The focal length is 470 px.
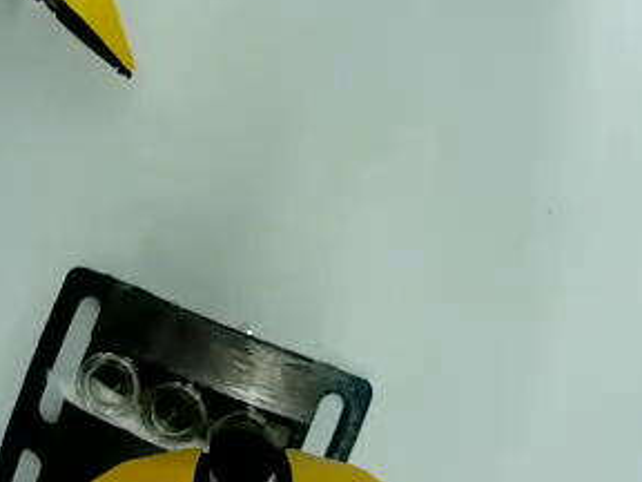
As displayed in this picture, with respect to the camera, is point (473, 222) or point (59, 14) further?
point (473, 222)

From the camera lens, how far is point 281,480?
0.323 ft

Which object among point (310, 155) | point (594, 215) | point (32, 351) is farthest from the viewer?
point (594, 215)

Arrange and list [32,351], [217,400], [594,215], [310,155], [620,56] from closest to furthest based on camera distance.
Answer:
[217,400]
[32,351]
[310,155]
[594,215]
[620,56]

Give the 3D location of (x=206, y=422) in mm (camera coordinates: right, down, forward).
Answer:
(-34, 58, 138)

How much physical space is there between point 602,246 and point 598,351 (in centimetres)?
6.1

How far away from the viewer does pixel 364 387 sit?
19.4 centimetres

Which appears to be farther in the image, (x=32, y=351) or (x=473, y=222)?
(x=473, y=222)

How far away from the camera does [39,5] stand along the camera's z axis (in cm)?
20.8

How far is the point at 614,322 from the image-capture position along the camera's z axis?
9.45 inches

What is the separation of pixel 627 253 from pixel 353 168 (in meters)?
0.19

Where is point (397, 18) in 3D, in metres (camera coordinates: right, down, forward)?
(0.049, -0.127, 0.252)

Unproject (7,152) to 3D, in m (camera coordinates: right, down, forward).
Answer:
(-0.148, -0.043, 0.187)

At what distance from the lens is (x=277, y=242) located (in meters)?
0.21

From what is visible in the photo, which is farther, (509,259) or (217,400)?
(509,259)

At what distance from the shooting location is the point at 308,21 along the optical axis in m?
0.24

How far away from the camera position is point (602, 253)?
0.25 metres

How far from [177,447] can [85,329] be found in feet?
0.24

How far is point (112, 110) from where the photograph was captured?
204 mm

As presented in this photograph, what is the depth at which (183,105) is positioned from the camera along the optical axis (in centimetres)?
21.2

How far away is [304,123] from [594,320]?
19.4 cm

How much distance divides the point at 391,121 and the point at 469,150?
4.6 centimetres

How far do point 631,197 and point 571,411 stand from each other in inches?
5.62
